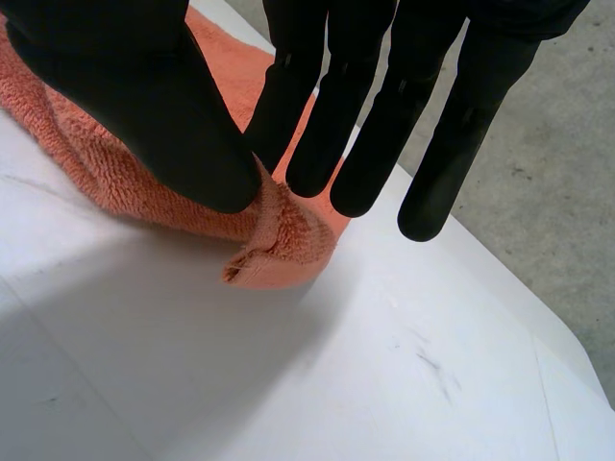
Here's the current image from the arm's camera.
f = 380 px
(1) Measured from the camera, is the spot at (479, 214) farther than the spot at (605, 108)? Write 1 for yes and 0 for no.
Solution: 1
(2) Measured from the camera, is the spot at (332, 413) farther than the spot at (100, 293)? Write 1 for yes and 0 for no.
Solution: 1
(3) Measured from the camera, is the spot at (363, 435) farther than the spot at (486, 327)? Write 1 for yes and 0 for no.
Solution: 0
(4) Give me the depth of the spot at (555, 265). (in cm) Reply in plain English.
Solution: In this image, the depth of the spot at (555, 265) is roughly 53.9 cm.
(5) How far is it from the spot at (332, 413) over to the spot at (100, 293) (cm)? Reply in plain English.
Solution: The direct distance between the spot at (332, 413) and the spot at (100, 293) works out to 11.0 cm.
